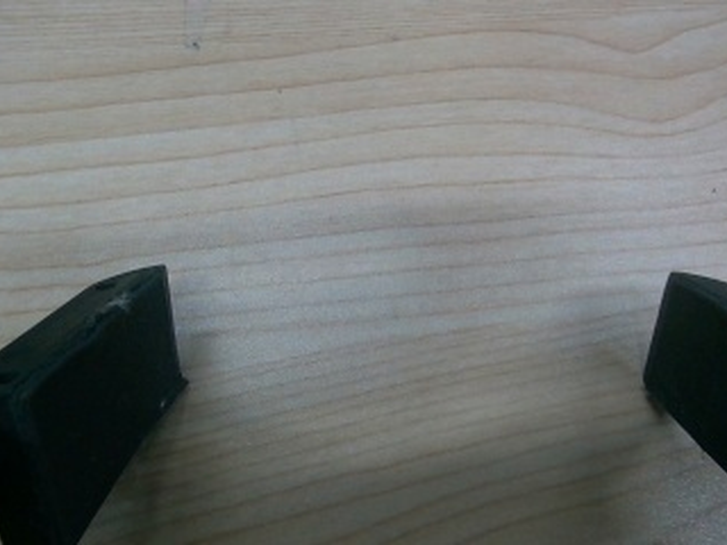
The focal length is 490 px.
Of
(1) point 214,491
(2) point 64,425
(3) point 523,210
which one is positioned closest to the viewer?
(2) point 64,425

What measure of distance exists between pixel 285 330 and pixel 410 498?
0.129ft

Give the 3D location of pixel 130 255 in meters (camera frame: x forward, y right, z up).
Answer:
(0.107, -0.051, 0.004)

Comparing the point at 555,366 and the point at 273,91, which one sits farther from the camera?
the point at 273,91

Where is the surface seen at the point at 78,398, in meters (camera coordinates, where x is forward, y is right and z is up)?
(0.060, -0.035, -0.016)

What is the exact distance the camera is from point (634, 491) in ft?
0.287

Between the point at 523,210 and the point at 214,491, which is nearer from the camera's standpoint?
the point at 214,491

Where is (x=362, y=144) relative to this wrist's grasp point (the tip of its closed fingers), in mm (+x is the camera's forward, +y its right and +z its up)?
(7, -11, 38)

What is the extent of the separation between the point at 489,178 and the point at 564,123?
0.026 m

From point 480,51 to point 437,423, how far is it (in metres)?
0.099

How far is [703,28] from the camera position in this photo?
13.6cm

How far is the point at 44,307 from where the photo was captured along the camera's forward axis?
0.102 metres

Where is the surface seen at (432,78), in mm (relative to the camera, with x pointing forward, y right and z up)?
(128, 18, 51)

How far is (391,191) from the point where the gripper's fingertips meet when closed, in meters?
0.025

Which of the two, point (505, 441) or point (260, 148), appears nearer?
point (505, 441)

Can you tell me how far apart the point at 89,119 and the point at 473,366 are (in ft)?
0.360

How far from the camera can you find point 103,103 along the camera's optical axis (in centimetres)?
12.4

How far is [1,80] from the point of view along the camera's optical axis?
0.127m

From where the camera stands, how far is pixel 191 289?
0.104m

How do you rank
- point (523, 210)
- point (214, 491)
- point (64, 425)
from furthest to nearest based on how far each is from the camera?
1. point (523, 210)
2. point (214, 491)
3. point (64, 425)

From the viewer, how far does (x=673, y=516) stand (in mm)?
86

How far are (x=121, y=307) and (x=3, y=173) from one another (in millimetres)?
75

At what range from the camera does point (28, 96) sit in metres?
0.125

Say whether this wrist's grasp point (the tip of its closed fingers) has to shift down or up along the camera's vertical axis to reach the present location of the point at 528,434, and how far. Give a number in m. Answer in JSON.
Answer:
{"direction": "down", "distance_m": 0.024}

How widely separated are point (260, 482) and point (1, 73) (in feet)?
0.411

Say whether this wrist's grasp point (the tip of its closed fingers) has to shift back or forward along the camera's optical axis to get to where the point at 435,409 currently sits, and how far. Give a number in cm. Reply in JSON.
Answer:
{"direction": "back", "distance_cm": 1.9}

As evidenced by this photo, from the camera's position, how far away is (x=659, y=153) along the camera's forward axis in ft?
0.389
